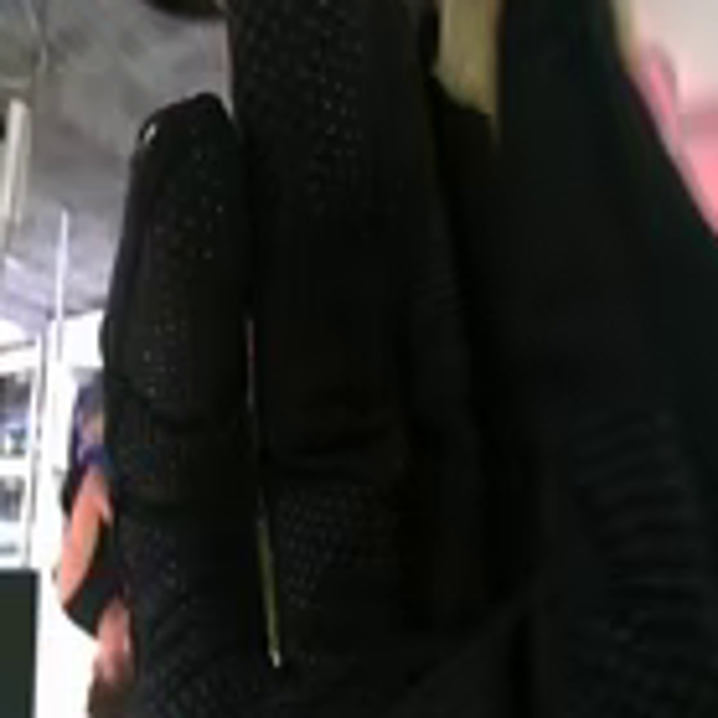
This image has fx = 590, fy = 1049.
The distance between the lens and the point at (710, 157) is 0.16 m.
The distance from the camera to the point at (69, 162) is 2.18 m.
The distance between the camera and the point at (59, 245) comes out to 2.70 m.
